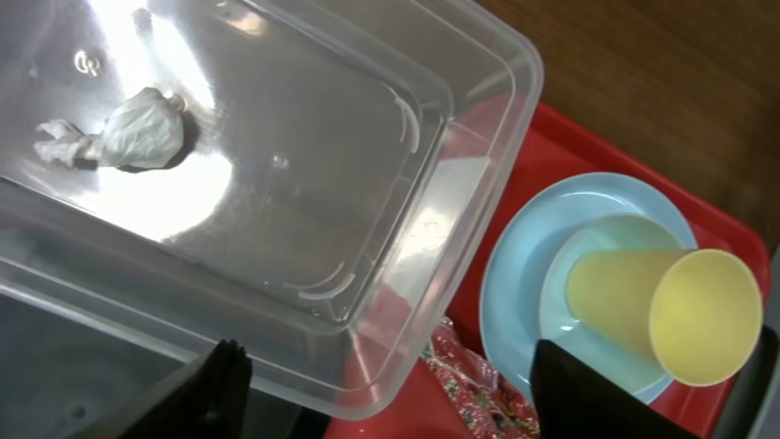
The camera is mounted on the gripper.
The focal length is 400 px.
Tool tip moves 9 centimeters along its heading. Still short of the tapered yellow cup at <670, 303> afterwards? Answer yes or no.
Yes.
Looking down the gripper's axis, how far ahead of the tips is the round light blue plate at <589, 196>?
8 inches more.
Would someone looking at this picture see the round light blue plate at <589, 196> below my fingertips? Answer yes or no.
No.
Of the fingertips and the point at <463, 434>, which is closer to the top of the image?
The fingertips are closer to the top edge than the point at <463, 434>.
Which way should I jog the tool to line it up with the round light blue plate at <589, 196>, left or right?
From what I can see, right.
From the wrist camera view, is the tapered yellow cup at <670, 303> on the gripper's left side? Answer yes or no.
No.
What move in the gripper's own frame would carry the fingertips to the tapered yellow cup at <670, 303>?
It's 7 inches to the right, 3 inches down and 5 inches forward.
